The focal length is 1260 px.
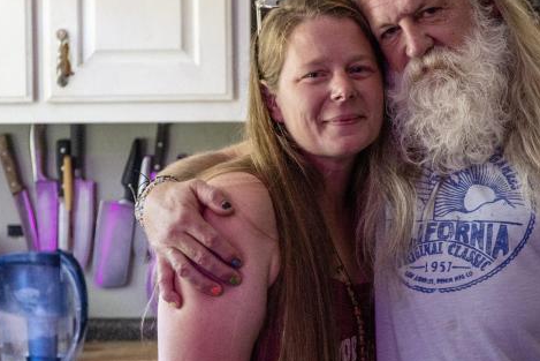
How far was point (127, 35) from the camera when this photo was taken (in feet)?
9.16

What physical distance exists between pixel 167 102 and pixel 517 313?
54.0 inches

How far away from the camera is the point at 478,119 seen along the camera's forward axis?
1694mm

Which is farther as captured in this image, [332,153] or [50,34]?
[50,34]

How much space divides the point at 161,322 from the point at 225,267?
11 cm

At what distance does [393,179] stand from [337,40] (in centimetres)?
21

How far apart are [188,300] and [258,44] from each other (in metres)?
0.39

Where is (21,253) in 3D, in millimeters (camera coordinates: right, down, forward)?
(-576, 169, 2978)

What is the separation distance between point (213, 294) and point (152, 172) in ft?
5.27

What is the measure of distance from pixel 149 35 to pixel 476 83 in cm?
121

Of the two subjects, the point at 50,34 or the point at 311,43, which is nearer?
the point at 311,43

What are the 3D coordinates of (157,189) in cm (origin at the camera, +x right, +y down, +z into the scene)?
(-15, 1, 170)

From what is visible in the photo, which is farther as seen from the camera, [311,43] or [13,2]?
[13,2]

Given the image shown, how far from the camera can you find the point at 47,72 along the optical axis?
9.28 ft

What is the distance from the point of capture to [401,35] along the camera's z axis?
1721 mm

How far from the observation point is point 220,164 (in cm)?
172

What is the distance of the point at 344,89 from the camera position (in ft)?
5.29

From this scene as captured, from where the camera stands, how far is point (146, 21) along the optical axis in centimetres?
279

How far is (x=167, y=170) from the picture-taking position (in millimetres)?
1806

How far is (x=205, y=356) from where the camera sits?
154cm

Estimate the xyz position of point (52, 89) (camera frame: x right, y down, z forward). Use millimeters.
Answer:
(-475, -199, 2821)
